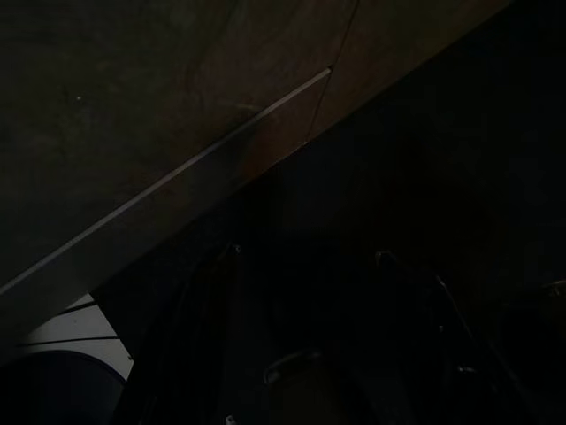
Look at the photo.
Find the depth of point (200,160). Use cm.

approx. 37.2 centimetres

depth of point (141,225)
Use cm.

approx. 43.3 centimetres

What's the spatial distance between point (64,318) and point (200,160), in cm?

approx. 47.5 centimetres

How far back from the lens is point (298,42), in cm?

approx. 28.6 centimetres

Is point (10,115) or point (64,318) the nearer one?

point (10,115)

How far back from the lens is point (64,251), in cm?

approx. 34.2 centimetres

